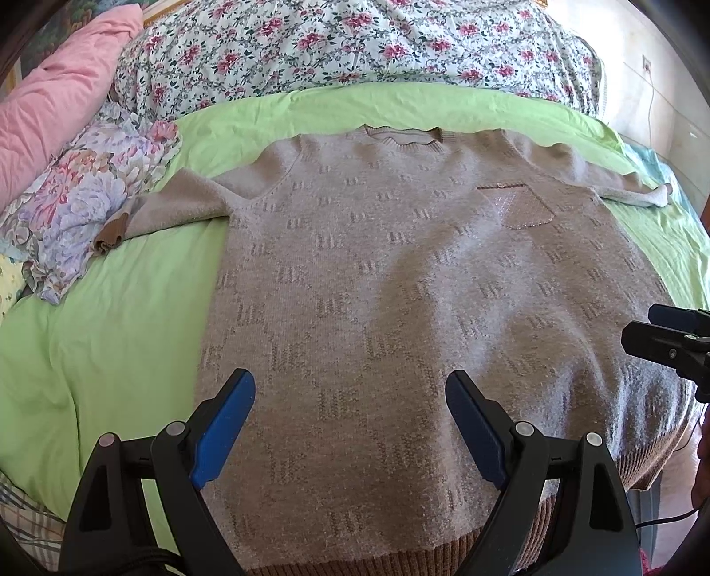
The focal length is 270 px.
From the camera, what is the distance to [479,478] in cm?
12.3

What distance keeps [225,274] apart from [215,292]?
0.83 inches

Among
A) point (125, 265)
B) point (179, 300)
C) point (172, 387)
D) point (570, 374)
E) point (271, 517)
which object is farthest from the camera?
point (125, 265)

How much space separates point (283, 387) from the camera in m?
0.172

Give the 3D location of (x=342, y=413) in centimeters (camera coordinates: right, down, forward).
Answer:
(-0.5, 7.0, 15.6)

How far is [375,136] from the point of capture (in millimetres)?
426

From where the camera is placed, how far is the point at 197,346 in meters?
0.203

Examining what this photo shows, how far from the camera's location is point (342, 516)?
11.7 centimetres

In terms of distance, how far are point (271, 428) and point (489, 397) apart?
0.140 meters

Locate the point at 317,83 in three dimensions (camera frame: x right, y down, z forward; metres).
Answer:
(-0.072, -0.475, 0.470)

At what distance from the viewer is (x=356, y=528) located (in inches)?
4.43

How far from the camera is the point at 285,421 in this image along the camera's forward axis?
157 millimetres

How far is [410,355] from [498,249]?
5.95 inches

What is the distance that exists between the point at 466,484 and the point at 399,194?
29.8cm

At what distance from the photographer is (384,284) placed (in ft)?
0.715

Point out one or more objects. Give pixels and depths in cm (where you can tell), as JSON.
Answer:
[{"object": "flowered quilt", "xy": [355, 44]}, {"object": "green sheet", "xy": [111, 332]}, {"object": "pink pillow", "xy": [58, 102]}, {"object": "beige knitted sweater", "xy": [400, 288], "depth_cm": 21.2}]

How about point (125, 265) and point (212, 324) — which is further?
point (125, 265)

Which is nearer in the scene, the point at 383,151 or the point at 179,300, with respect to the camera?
the point at 179,300
